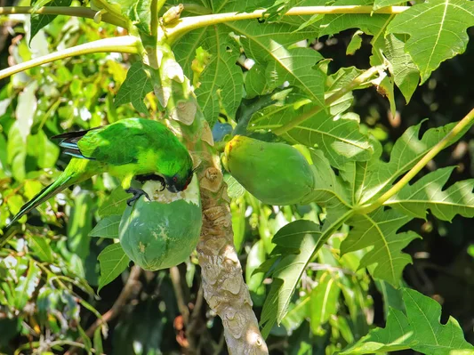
<question>Find the depth of the leaf stem at (x=255, y=14). Give it in centimetres.</question>
<answer>168 centimeters</answer>
<question>Find the depth of the second papaya fruit at (x=269, y=170). Give it in centimetres.</question>
<answer>165 centimeters</answer>
<question>Find the depth of the green parrot at (x=121, y=158). Give it in centimetres.</question>
<answer>173 centimeters</answer>
<question>Find the depth of the papaya tree trunk at (x=213, y=204). Give it in centimetres.</question>
<answer>159 centimeters</answer>
<question>Find the depth of the unripe papaya at (x=162, y=226). Give it in centimetres.</question>
<answer>153 centimeters</answer>
<question>Find the depth of point (x=446, y=206). Give it in centimetres.</question>
<answer>192 centimeters</answer>
<question>Let me check the distance from the unripe papaya at (x=162, y=226) to the green parrot at (x=121, y=158). Give it in centimetres.</question>
<answer>23 centimeters</answer>
